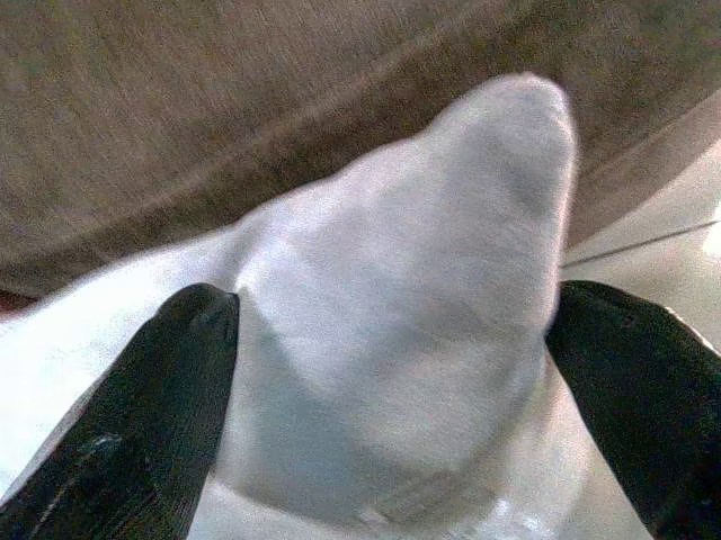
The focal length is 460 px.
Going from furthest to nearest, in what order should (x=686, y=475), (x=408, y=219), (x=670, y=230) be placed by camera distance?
1. (x=670, y=230)
2. (x=408, y=219)
3. (x=686, y=475)

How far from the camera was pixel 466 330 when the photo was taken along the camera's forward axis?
0.269ft

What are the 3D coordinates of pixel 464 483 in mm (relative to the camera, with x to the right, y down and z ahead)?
(22, 46, 95)

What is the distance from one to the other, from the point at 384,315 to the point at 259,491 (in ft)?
0.166

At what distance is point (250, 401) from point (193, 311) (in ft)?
0.094

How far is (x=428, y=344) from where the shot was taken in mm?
83

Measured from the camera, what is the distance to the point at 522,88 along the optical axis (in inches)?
3.16

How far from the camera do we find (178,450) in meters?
0.072

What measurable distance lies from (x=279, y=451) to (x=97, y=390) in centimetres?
4.4

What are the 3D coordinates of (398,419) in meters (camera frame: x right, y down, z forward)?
(0.007, 0.030, 0.088)

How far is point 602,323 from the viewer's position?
79 millimetres

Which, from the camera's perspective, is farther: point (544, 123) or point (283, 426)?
point (283, 426)

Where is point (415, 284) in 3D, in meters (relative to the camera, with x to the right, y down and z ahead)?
(0.010, 0.003, 0.083)

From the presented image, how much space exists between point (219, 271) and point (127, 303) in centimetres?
3.3

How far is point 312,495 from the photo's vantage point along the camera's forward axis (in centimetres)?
9.8

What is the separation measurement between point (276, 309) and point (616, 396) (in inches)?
2.67

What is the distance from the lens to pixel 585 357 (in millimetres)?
84

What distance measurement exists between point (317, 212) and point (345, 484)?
0.191 ft

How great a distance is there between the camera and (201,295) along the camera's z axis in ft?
0.285

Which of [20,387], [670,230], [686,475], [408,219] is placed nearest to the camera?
[686,475]

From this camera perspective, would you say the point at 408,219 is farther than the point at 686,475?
Yes

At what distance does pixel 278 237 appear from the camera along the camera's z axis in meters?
0.101

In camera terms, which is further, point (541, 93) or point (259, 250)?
point (259, 250)
